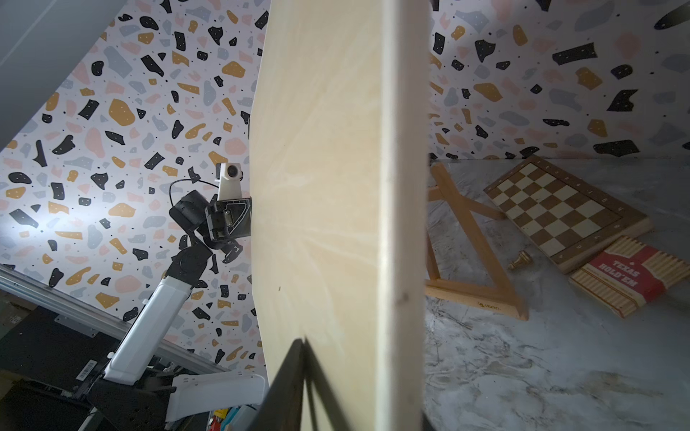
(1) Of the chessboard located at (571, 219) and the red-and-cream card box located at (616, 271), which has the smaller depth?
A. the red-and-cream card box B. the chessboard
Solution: A
